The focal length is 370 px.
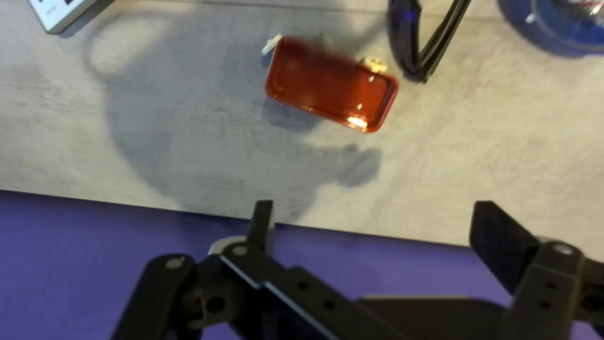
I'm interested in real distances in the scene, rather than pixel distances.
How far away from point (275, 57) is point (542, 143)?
257 mm

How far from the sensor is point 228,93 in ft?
1.176

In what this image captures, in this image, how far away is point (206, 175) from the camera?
41.1 cm

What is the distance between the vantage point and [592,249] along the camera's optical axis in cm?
38.8

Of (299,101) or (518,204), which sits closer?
(299,101)

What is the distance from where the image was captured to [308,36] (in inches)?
12.74

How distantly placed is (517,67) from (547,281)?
274mm

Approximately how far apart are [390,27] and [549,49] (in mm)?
131

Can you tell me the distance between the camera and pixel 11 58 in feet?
1.221

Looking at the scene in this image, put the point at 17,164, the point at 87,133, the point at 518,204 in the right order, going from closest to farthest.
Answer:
the point at 518,204, the point at 87,133, the point at 17,164

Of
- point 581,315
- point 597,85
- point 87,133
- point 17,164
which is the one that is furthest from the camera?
point 17,164

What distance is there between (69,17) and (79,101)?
8.9cm

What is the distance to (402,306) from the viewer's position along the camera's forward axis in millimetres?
93

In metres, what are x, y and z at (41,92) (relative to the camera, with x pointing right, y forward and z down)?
(-0.274, 0.388, -0.081)

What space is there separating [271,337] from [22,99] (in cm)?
43.3

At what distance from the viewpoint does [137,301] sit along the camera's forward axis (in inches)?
3.65

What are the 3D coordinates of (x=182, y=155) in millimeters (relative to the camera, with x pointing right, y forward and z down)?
(-131, 403, -15)

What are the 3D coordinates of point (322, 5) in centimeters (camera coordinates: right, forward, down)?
(1.7, 31.0, -13.8)

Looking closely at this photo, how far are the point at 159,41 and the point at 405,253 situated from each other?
335 millimetres

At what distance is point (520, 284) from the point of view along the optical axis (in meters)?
0.093

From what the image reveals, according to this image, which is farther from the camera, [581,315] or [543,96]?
[543,96]

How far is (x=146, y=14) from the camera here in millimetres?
331

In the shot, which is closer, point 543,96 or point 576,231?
point 543,96
